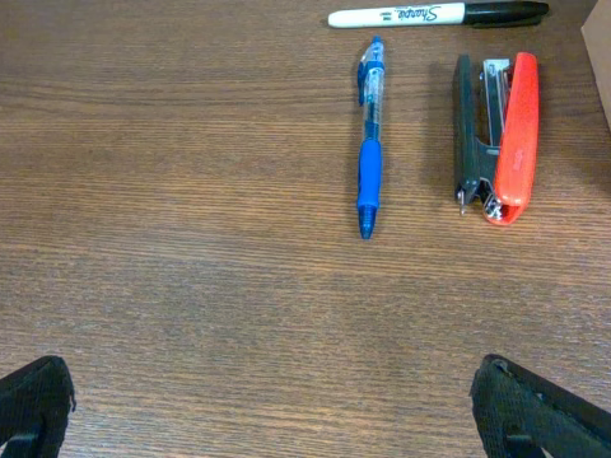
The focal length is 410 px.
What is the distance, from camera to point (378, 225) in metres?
0.214

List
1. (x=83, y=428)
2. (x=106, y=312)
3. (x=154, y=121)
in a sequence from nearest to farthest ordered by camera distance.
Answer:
(x=83, y=428), (x=106, y=312), (x=154, y=121)

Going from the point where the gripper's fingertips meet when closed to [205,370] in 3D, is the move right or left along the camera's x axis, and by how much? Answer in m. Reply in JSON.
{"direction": "left", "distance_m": 0.038}

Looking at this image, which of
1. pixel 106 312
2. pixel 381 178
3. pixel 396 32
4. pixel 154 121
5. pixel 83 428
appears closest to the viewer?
pixel 83 428

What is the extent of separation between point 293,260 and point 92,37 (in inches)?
9.65

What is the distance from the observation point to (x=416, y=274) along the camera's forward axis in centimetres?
20.1

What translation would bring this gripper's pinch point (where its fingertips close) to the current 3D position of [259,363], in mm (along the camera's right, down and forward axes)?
(-14, 27, 90)

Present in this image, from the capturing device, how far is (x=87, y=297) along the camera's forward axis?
0.672ft

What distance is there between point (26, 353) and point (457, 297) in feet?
0.686

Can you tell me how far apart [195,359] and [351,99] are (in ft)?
0.570

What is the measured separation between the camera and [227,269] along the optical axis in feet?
0.681

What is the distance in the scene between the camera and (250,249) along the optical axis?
0.695 feet

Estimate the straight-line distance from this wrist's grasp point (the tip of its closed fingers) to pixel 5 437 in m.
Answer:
0.053

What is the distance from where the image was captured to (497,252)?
203 millimetres

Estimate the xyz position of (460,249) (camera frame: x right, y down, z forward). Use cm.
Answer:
(7.4, 1.0, 20.5)

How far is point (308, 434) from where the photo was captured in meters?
0.171

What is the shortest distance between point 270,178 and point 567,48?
0.200 metres

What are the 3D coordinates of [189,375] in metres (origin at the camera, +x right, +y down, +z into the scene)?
(-0.053, 0.067, 0.184)

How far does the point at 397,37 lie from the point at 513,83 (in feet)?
0.284

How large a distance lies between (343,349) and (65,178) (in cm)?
19.2

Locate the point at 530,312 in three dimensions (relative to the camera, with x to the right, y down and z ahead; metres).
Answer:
(0.099, 0.037, 0.189)

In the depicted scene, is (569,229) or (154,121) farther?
(154,121)

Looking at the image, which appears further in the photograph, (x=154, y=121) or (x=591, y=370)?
(x=154, y=121)

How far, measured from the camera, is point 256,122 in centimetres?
25.2

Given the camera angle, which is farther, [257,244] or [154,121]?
[154,121]

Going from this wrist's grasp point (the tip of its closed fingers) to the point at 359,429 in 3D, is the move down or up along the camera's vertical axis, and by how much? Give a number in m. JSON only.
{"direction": "down", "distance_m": 0.049}

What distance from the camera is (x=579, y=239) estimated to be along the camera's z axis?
20.4cm
